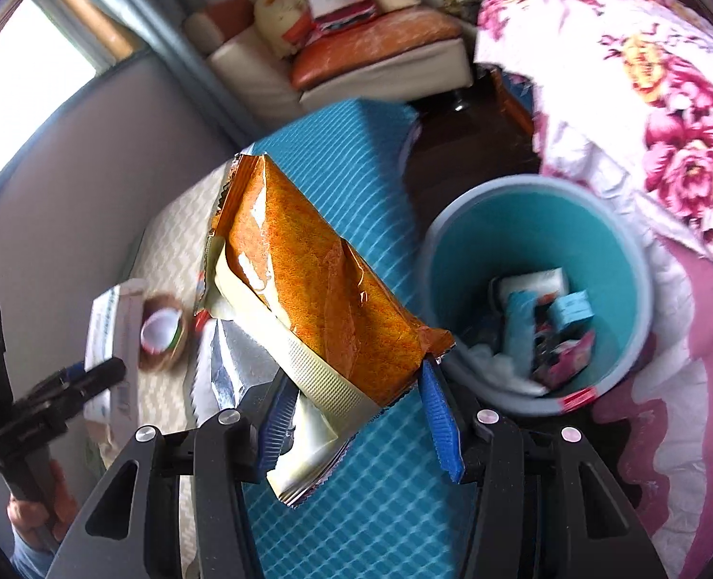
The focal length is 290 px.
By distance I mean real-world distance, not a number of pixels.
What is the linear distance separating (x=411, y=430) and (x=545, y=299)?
0.28m

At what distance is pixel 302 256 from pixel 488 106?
1.30 metres

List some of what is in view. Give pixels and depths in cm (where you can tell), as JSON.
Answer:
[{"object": "box", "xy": [115, 334], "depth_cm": 15.1}, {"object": "orange snack bag", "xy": [316, 276], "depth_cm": 10.2}, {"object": "teal bin", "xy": [508, 233], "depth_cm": 31.9}, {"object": "floral quilt", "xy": [651, 123]}]

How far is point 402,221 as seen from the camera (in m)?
0.26

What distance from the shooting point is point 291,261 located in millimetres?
100

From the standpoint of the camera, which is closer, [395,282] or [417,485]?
[417,485]

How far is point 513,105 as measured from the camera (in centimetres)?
60.7

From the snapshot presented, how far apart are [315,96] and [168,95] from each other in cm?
56.8

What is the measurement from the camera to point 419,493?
5.65 inches

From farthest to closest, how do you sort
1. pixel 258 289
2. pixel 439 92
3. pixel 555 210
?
pixel 439 92 > pixel 555 210 > pixel 258 289

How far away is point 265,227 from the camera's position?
4.04 inches

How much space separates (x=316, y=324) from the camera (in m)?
0.10

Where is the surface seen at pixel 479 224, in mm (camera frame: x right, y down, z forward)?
(137, -72, 304)

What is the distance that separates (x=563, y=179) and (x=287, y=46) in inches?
48.72

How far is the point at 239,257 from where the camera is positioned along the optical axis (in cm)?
10.8

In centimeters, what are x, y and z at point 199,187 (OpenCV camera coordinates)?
(-29.3, -18.9, 46.9)

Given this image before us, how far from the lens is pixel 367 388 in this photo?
0.327ft

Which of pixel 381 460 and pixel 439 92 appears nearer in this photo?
pixel 381 460
